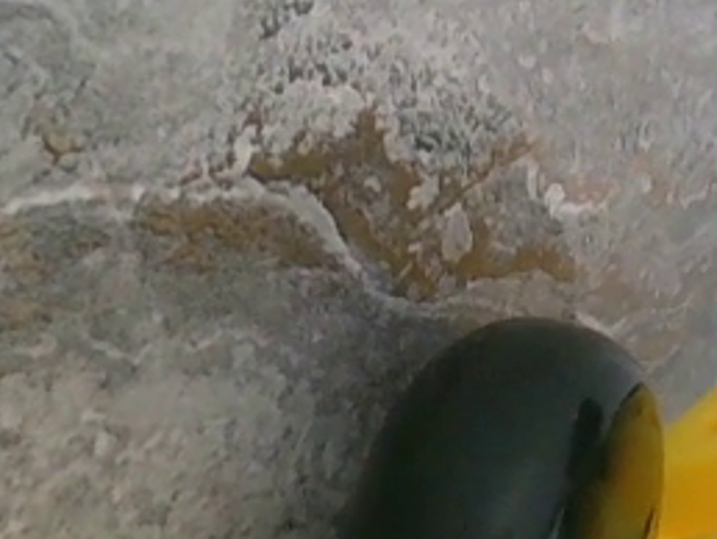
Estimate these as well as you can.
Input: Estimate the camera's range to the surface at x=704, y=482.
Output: 0.117 meters.
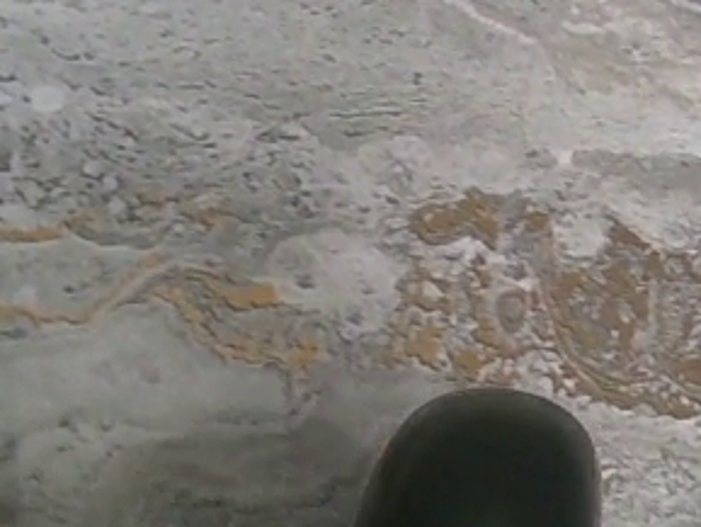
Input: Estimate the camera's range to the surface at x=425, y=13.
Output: 0.131 meters.
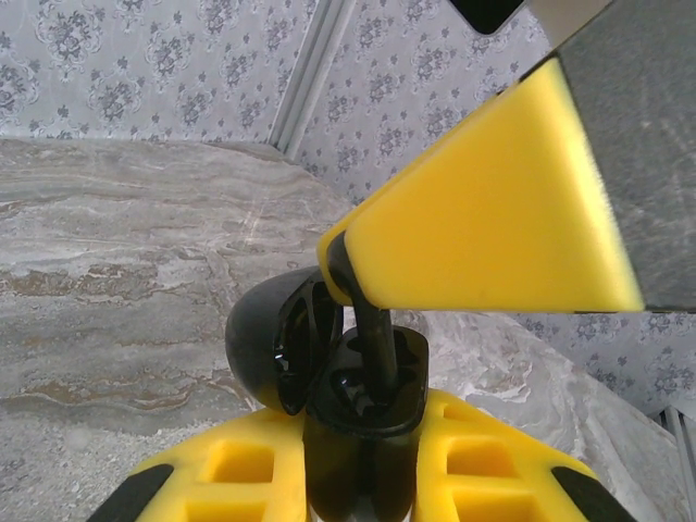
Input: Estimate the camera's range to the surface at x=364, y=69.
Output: 0.695 meters.
